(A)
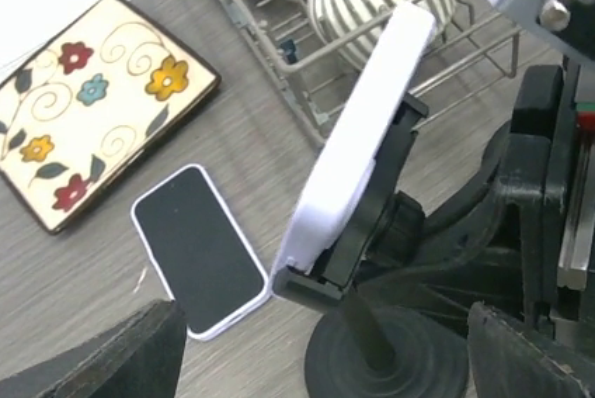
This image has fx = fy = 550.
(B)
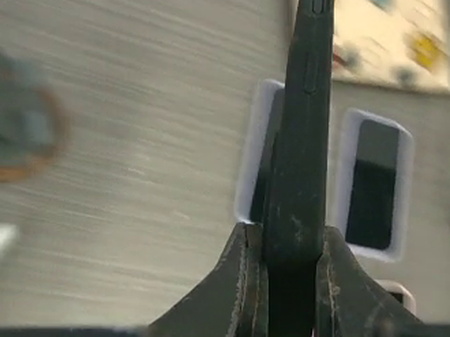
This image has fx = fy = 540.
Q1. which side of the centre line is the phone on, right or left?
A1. right

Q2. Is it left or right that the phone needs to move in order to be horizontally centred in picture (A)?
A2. right

